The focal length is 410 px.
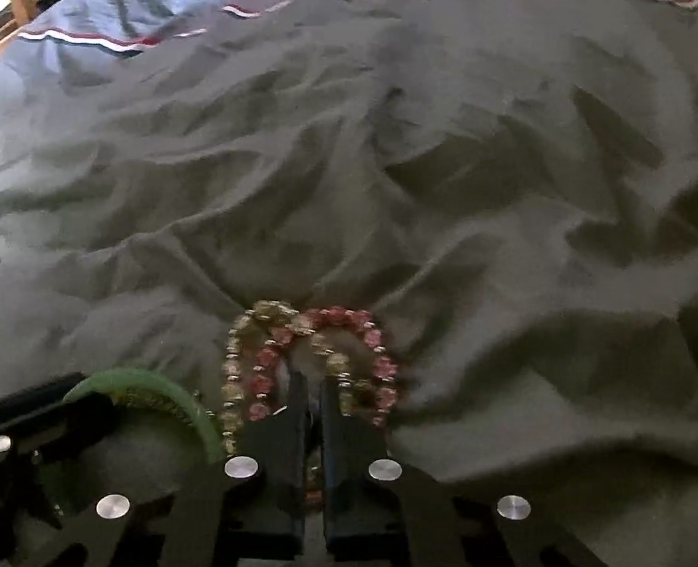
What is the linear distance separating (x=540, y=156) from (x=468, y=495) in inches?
5.17

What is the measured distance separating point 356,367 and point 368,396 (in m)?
0.011

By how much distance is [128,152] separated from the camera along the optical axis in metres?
0.203

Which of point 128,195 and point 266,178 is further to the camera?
point 128,195

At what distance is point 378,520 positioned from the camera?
0.227 feet

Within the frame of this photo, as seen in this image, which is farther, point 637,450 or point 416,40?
point 416,40

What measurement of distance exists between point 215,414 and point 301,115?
0.140 metres

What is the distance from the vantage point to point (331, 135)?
0.551 ft

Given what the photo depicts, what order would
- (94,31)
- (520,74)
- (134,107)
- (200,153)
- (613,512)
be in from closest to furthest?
(613,512) < (520,74) < (200,153) < (134,107) < (94,31)

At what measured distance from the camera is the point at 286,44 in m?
0.249

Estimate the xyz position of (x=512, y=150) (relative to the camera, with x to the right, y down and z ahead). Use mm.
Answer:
(67, -54, 152)

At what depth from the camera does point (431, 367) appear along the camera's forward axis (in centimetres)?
12.7

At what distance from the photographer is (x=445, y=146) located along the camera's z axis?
0.160 meters

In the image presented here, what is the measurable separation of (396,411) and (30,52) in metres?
0.540

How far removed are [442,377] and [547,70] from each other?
0.156 m

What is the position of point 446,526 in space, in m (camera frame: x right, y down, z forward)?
(0.018, 0.043, 0.063)

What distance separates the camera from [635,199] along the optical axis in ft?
0.444

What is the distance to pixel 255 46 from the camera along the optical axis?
0.900 ft

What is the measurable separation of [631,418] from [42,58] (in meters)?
0.571

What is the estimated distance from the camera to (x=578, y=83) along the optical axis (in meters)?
0.156

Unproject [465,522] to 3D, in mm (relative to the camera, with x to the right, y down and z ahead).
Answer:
(24, 47, 70)

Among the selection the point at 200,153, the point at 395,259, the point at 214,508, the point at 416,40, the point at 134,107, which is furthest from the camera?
the point at 134,107

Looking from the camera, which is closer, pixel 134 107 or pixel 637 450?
pixel 637 450
